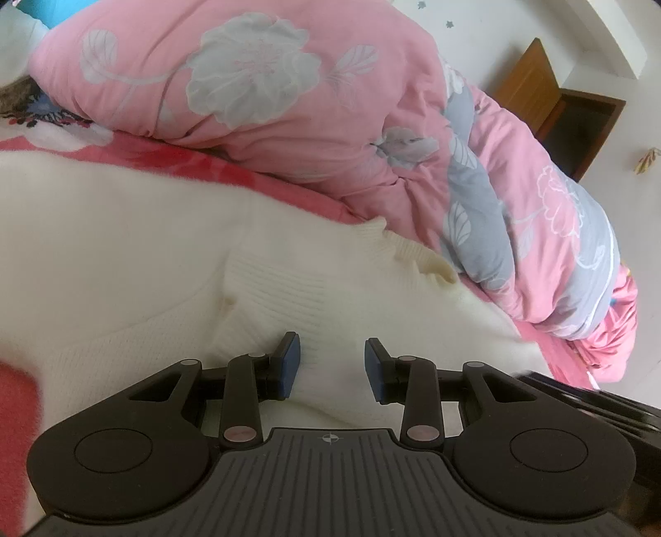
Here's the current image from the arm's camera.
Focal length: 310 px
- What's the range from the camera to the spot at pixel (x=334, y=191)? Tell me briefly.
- From where the picture was taken, the spot at pixel (x=334, y=191) is about 34.3 centimeters away.
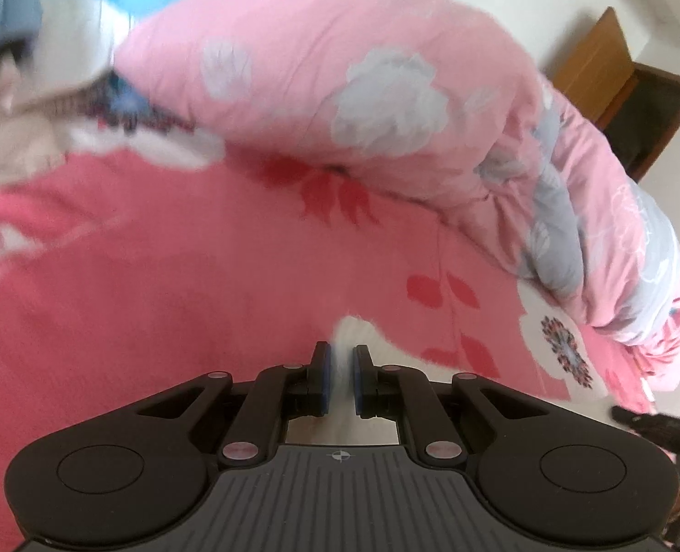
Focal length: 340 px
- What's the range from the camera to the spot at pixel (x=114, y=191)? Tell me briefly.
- From where the picture was taken, the spot at pixel (x=114, y=191) is about 18.0 centimeters away.
